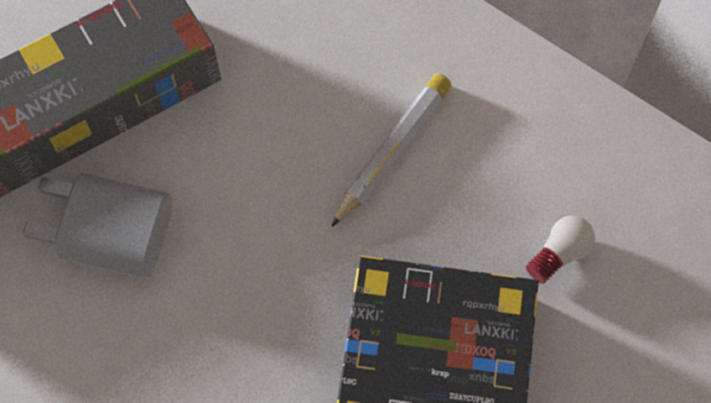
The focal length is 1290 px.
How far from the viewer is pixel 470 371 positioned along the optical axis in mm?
537

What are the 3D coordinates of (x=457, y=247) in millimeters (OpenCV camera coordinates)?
(46, 21, 585)

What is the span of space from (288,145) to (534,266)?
0.420 feet

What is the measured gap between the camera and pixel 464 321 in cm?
54.5

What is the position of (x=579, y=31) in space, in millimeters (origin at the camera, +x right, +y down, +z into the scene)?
(207, -157, 1191)

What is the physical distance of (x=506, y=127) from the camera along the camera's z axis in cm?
60.6

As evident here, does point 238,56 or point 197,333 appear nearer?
point 197,333

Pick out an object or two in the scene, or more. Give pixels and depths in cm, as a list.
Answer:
- pencil [393,145]: 59.3 cm

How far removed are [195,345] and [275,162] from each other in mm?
93

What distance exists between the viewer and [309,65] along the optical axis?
61.8cm

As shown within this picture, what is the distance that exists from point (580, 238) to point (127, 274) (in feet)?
0.656

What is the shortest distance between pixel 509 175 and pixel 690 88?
0.185 m

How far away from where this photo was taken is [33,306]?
1.888 ft

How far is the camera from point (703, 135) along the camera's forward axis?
2.450 ft

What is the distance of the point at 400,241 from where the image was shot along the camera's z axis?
586 mm

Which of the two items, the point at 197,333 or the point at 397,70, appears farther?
the point at 397,70

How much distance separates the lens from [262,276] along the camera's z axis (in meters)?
0.580
